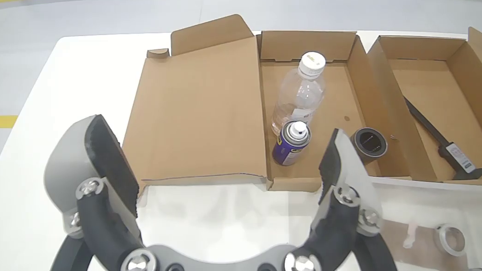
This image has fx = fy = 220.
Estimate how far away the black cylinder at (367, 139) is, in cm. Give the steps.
Physical size ≈ 5.1 cm
Opposite edges: (362, 127), (377, 158)
Size in the image = √((377 − 362)² + (158 − 127)²) = 34 px
Distance = focal length × physical size ÷ size in the image = 220 × 5.1 ÷ 34 = 33.0 cm
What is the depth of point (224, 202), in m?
0.372
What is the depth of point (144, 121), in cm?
44.5
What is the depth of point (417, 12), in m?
1.854
